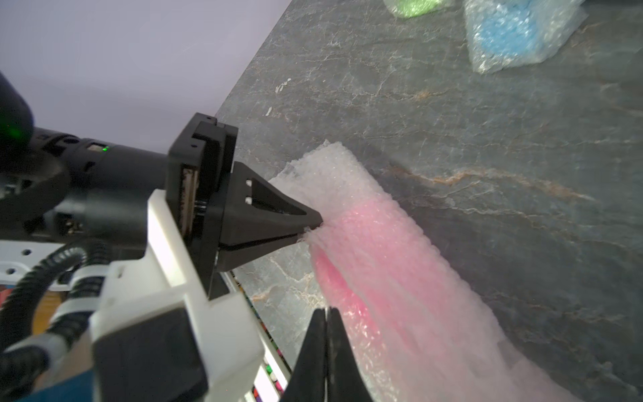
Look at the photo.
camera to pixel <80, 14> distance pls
362 mm
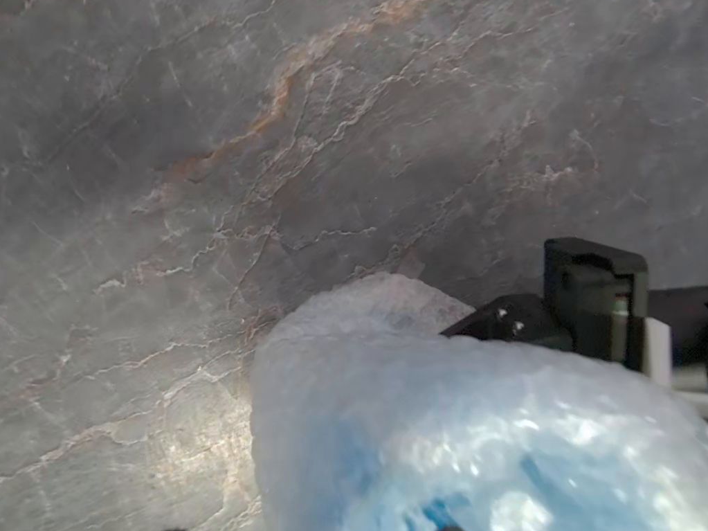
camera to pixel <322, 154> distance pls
253 mm
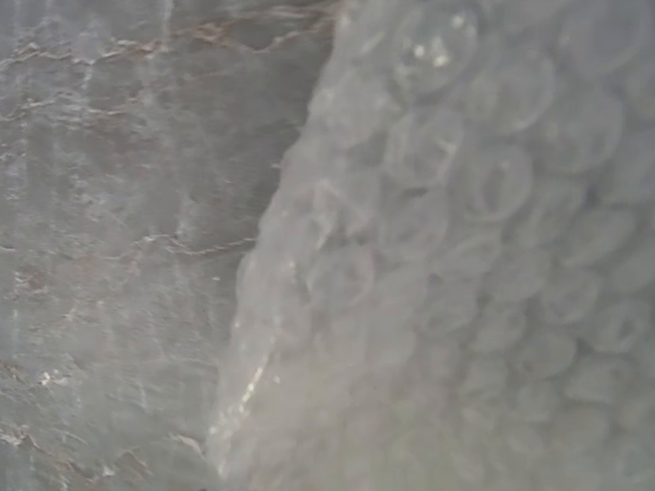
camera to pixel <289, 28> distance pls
136 mm
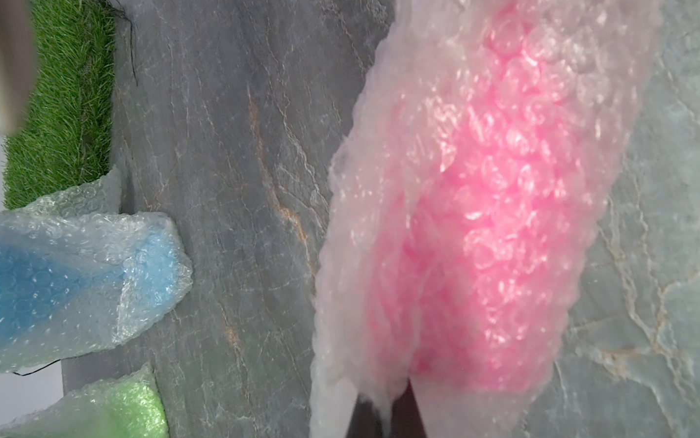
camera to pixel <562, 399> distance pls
150 mm
